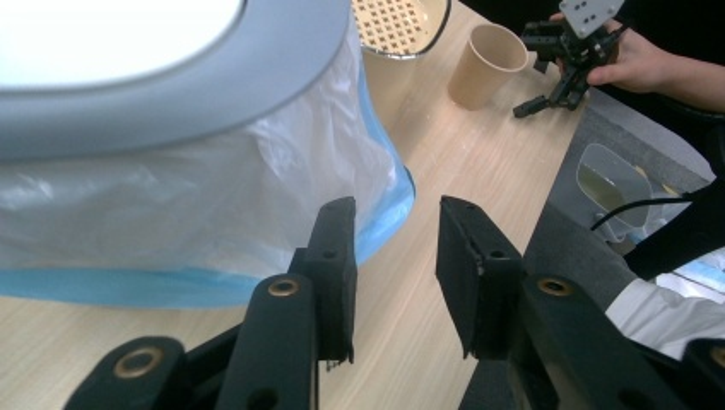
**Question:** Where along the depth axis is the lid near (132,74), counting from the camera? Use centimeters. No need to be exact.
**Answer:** 9cm.

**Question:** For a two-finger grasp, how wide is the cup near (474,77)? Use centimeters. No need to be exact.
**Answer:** 6cm.

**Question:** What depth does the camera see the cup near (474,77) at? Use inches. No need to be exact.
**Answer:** 17in.

